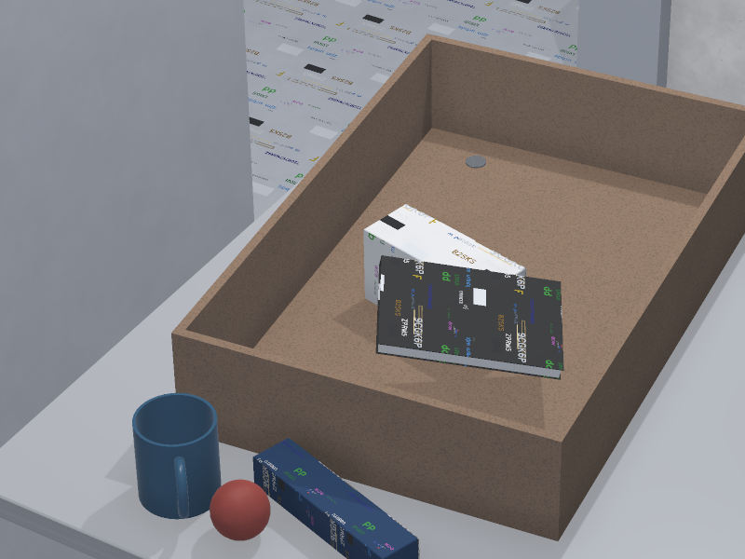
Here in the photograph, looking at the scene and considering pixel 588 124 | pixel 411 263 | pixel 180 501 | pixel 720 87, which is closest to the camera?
pixel 180 501

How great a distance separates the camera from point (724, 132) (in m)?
2.890

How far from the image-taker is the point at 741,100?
13.858ft

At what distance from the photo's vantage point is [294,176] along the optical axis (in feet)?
13.746

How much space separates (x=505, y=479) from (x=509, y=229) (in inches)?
18.83

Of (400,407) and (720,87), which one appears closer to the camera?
(400,407)

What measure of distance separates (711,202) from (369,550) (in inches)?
21.81

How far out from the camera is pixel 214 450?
2.512 metres

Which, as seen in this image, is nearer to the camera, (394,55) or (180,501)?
(180,501)

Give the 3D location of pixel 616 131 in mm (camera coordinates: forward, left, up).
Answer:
(2951, -267, 162)

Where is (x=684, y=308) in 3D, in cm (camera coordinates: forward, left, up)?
(272.7, -31.7, -3.0)

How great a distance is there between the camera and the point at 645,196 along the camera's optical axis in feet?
9.656

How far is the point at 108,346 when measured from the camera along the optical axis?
3.196 meters

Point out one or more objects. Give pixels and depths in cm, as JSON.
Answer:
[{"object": "book", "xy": [469, 318], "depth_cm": 260.6}, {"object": "ball", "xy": [239, 510], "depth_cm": 246.8}]

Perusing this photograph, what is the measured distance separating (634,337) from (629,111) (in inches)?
16.92

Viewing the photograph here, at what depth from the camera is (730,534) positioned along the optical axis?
8.206 feet

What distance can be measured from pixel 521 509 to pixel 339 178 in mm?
501

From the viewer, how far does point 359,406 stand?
8.236ft
